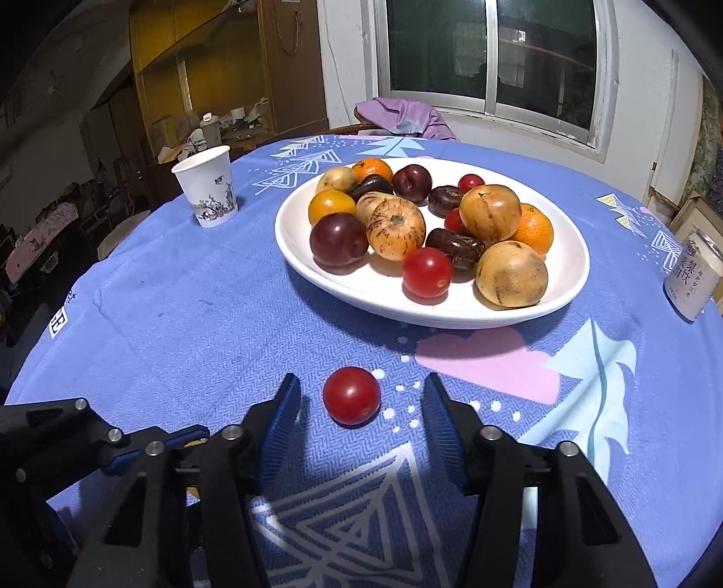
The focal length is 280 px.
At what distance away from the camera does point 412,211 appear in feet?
0.551

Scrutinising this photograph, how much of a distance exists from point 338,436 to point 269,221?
0.767ft

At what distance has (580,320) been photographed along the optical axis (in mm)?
161

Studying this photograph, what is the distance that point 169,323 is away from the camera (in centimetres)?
18.2

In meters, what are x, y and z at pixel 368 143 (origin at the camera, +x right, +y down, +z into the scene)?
(0.011, -0.308, 0.454)

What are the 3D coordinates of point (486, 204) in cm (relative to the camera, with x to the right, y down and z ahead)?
(7.7, -6.6, 15.4)

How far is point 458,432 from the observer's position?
3.14 inches

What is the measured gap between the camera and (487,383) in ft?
0.455

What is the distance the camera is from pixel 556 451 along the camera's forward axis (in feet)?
0.208

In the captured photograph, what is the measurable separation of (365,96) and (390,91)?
0.530 ft

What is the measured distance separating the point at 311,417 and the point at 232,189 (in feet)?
0.912

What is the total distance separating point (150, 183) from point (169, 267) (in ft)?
5.503

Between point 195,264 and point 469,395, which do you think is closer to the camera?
point 469,395

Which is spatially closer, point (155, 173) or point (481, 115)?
point (481, 115)

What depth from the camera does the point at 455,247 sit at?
165 mm

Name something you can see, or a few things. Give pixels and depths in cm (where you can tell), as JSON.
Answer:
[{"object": "drink can", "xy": [694, 281]}, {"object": "white oval plate", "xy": [452, 316], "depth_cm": 12.3}, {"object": "purple cloth", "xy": [406, 118], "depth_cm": 85.4}, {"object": "red cherry tomato", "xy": [351, 396], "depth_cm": 11.7}, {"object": "paper cup", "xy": [208, 187], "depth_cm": 25.0}]

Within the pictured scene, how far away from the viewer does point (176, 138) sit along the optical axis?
4.065ft

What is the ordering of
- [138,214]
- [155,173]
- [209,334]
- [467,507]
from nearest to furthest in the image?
[467,507] → [209,334] → [155,173] → [138,214]
